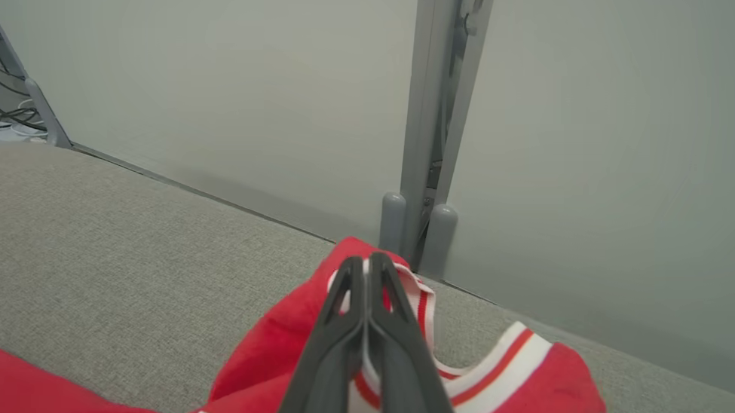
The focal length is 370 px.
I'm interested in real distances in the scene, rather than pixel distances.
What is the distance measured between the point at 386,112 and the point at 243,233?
0.259m

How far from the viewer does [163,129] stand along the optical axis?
743 mm

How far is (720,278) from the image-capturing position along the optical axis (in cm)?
39.9

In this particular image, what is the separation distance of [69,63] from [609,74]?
93.1 cm

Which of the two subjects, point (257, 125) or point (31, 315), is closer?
point (31, 315)

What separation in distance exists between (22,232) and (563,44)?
0.499 m

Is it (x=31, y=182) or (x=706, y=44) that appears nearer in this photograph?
(x=706, y=44)

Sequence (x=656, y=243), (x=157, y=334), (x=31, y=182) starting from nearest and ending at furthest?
1. (x=157, y=334)
2. (x=31, y=182)
3. (x=656, y=243)

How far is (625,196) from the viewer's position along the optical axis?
1.330 feet

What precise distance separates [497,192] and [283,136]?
33.4 cm

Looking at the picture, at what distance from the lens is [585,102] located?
0.376 metres

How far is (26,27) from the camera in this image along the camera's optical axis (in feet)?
2.450

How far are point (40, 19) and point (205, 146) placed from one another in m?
0.412

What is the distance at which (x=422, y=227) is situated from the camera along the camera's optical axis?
57.6 cm

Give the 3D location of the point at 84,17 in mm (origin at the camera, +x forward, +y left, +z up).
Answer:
(652, 499, 333)

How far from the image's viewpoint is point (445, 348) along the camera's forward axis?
22.7 cm

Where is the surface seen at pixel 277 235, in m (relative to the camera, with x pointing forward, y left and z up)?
(0.307, 0.076, -0.024)

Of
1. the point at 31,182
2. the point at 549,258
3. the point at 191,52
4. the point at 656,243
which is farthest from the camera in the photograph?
the point at 191,52

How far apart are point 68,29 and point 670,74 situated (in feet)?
3.009

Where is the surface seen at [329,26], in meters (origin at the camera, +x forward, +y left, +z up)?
(0.451, 0.046, 0.212)

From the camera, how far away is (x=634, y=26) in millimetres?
325

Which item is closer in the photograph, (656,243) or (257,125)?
(656,243)

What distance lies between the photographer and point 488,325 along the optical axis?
0.251 meters
